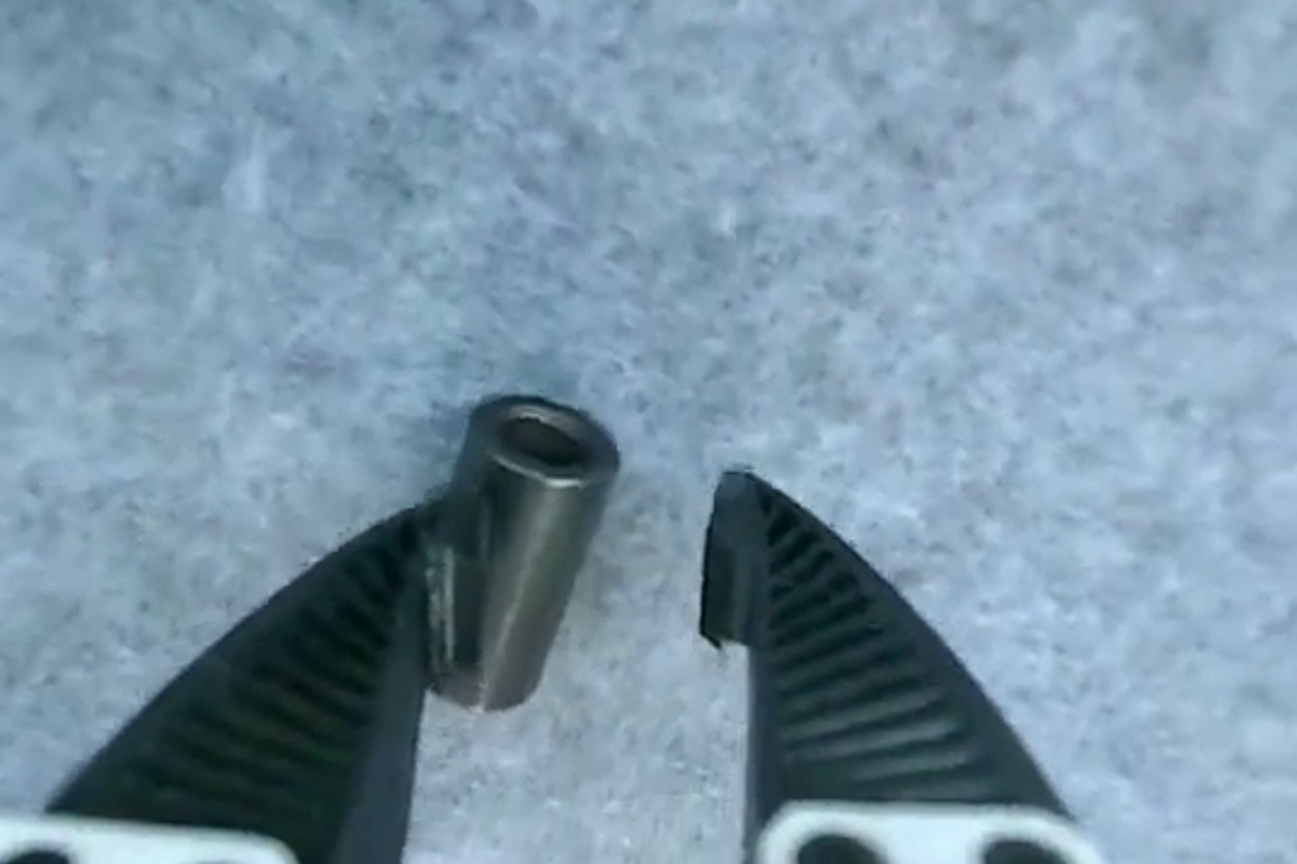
> length the sleeve please
In mm, please.
34
